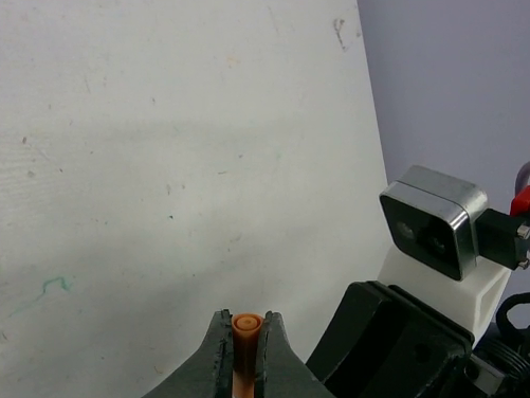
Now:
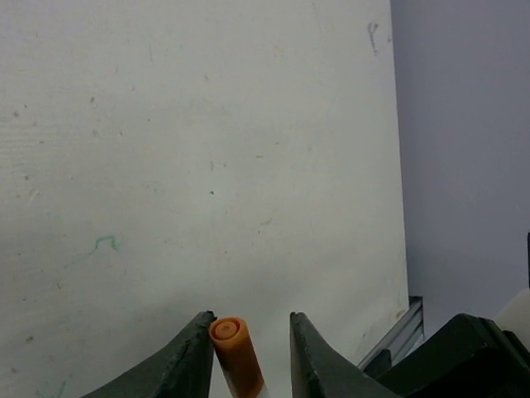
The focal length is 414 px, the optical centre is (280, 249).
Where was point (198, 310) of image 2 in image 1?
[167, 339]
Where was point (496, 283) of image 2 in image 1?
hidden
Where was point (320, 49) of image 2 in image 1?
[280, 53]
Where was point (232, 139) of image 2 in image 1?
[189, 159]
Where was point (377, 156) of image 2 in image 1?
[356, 154]
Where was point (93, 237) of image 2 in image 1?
[40, 281]
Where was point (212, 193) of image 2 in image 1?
[171, 217]
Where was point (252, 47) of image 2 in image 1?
[203, 61]
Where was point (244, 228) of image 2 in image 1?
[212, 248]
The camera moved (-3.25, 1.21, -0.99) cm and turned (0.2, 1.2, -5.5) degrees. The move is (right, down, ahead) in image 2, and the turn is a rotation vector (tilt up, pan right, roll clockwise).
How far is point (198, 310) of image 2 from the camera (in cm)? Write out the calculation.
In image 1: (167, 339)
Lens distortion: small
Without the rotation = (167, 339) rotated by (-0.2, -1.2, 5.5) degrees = (149, 329)
Disparity in x = 149 - 198 = -49 px
Pixels from centre = 149 - 280 = -131 px
Depth = (focal length · move right - pixels from centre · move ahead) / disparity = (414 · (-3.25) - (-131) · (-0.99)) / (-49) = (-1345.5 - 129.69) / (-49) = -1475.19 / (-49) = 30.1 cm
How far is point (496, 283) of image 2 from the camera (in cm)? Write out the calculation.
In image 1: hidden, so can't triangulate
Depth ≈ 68.8 cm
